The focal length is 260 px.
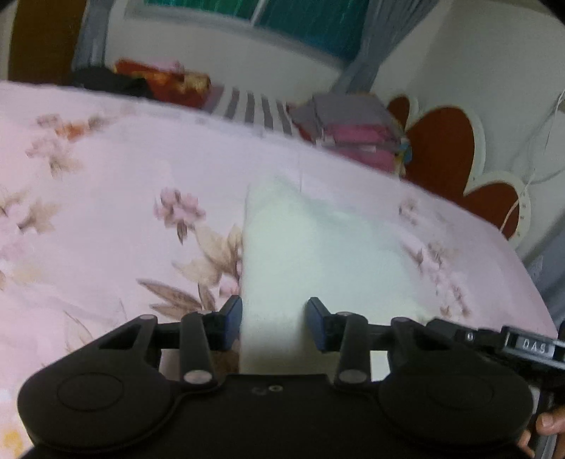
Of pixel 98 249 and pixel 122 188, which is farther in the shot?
pixel 122 188

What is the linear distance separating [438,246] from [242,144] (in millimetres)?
372

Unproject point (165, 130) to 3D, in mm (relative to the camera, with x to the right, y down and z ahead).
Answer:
(-152, -150, 311)

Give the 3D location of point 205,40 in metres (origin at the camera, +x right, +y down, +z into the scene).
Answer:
(-0.453, -1.268, 1.255)

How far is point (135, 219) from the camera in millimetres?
197

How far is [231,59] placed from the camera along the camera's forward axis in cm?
137.5

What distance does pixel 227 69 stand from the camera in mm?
1418

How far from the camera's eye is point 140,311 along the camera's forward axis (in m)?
0.150

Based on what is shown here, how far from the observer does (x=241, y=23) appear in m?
1.222

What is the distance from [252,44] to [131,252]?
1.712 m

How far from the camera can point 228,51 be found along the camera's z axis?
133.7cm

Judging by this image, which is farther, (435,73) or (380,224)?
(435,73)

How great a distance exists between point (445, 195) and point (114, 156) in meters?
1.346

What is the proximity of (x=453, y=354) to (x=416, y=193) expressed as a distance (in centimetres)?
54.7

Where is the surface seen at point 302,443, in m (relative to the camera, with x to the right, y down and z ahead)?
(0.005, 0.040, 0.040)

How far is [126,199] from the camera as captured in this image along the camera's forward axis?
20.7 cm

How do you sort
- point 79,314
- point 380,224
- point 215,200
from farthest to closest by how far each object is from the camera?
point 380,224
point 215,200
point 79,314

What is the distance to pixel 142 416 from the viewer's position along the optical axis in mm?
42

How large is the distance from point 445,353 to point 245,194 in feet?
0.811

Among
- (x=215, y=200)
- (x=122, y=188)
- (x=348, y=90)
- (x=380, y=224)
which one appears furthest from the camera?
(x=348, y=90)

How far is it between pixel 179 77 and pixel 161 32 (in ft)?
1.993

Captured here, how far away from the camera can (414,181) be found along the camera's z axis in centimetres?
130.5
